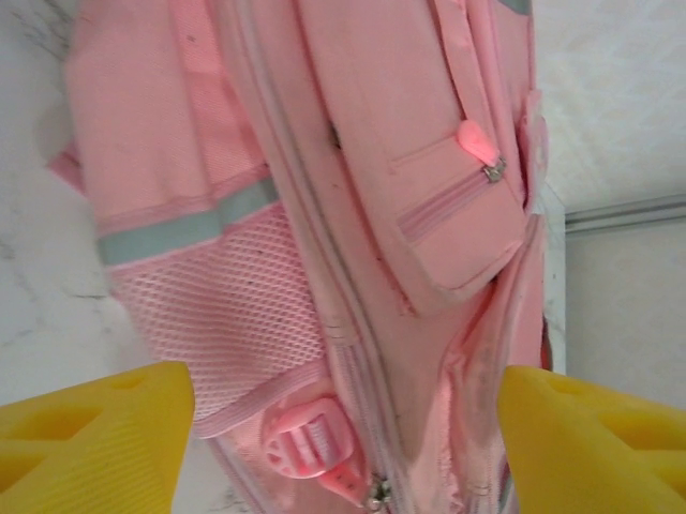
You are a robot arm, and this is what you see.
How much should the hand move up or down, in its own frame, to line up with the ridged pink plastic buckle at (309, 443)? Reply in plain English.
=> A correction of 3.6 inches down.
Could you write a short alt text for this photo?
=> A pink backpack lies on a white marbled surface between two yellow gripper fingers.
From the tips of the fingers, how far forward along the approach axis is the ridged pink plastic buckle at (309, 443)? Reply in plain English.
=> Around 2.0 inches to go.
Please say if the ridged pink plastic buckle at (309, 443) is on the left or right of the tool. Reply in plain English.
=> Hmm, left.
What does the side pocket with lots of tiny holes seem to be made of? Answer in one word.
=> Mesh
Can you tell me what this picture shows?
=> It shows a close-up of a pink backpack with zippers, a side pocket and a grey stripe, with yellow gripper fingers at the lower left and right edges.
